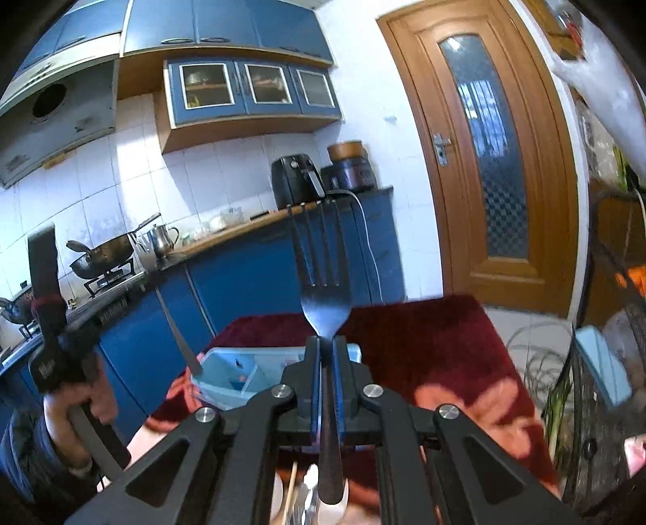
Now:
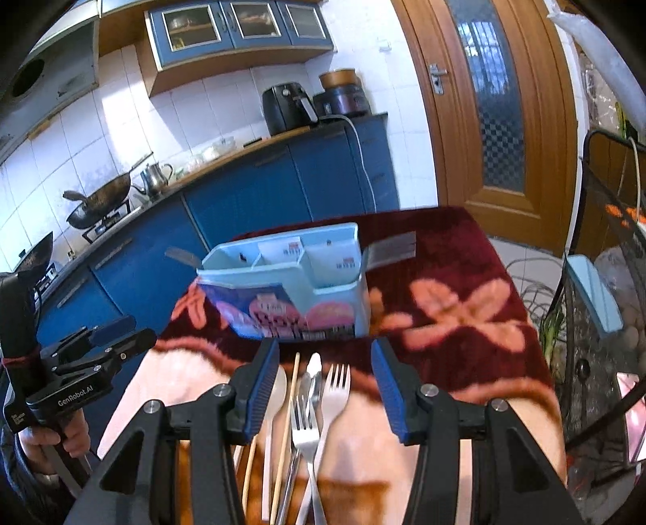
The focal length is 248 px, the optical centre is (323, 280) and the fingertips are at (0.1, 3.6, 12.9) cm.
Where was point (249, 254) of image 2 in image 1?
[245, 363]
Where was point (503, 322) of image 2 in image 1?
[509, 424]
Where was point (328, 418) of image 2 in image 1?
out of view
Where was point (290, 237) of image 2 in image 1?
[290, 350]
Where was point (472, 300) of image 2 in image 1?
[479, 404]
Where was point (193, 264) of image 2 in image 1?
[188, 359]
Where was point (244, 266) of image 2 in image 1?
[240, 380]
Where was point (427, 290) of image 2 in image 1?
[432, 397]
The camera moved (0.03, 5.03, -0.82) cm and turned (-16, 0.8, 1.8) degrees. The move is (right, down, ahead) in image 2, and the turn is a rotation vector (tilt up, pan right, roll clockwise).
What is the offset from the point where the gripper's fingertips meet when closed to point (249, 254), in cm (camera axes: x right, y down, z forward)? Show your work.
Same point in image 1: (245, 363)
Lens distortion: too large to triangulate
Estimated depth: about 30.9 cm
Right of the camera: about -9.6 cm
Down from the camera: about -3.4 cm
From the fingertips = (right, down, depth) - fingertips = (-9.6, -3.4, 30.9) - (0.1, 3.6, 12.9) = (-9.7, -7.0, 18.0) cm
Between the fingers? no
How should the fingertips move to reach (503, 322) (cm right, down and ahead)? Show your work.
Same point in image 1: (509, 424)
Lens distortion: too large to triangulate
Estimated depth: about 24.6 cm
Right of the camera: about 22.3 cm
Down from the camera: about 5.2 cm
From the fingertips = (right, down, depth) - fingertips = (22.3, 5.2, 24.6) - (0.1, 3.6, 12.9) = (22.2, 1.6, 11.7) cm
Between the fingers? no
